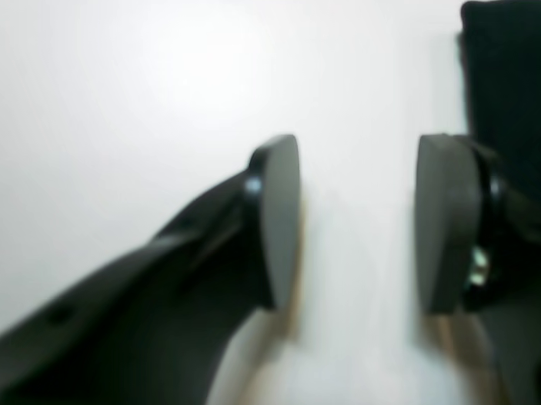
- real distance the point at (141, 206) to the point at (457, 54): 11.0 cm
- the point at (457, 54) depth (from camera): 12.9 cm
- the point at (141, 206) distance from lens: 12.8 cm
- distance camera to the point at (183, 18): 13.4 cm
- lens-to-point at (341, 82) distance: 12.9 cm
- depth at the point at (118, 127): 13.1 cm
- lens-to-point at (402, 290) distance: 12.0 cm
